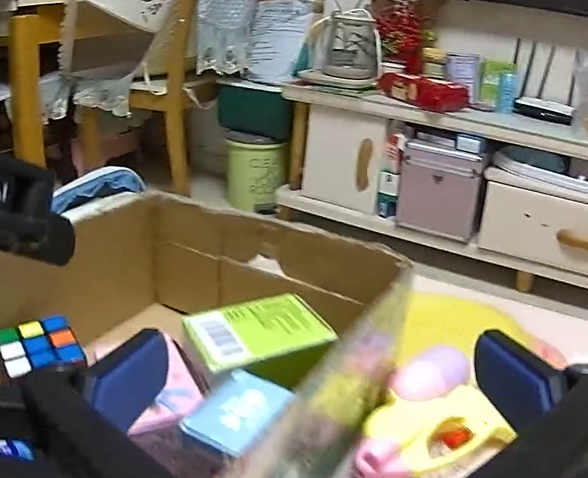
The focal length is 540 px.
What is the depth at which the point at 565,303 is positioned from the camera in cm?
120.7

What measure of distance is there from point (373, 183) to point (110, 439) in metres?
1.355

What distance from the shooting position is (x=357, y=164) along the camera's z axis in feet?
4.604

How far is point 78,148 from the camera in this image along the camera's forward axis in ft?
5.670

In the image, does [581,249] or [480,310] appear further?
[581,249]

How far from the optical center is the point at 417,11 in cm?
143.0

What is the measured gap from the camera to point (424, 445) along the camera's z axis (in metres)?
0.269

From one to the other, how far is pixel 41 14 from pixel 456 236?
1.295 m

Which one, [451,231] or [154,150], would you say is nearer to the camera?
[451,231]

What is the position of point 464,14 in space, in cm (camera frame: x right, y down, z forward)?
(48.1, -63.3, 138.8)

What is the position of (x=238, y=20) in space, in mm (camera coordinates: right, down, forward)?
(-173, -648, 1521)

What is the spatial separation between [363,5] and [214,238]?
135.3cm

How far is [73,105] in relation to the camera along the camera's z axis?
64.52 inches

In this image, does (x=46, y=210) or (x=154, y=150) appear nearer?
(x=46, y=210)

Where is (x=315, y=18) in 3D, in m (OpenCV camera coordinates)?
(0.062, -0.675, 1.567)

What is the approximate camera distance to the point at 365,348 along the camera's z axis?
247 mm

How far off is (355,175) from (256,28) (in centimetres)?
62.3

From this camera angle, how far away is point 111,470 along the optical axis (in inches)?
2.51

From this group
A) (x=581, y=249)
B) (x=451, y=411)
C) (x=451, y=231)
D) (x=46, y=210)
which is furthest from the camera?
(x=451, y=231)

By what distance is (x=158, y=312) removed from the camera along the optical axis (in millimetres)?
406

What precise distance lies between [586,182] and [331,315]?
1030 mm

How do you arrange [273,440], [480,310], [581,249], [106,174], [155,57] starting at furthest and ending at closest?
[155,57], [581,249], [106,174], [480,310], [273,440]

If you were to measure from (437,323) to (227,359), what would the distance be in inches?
9.02
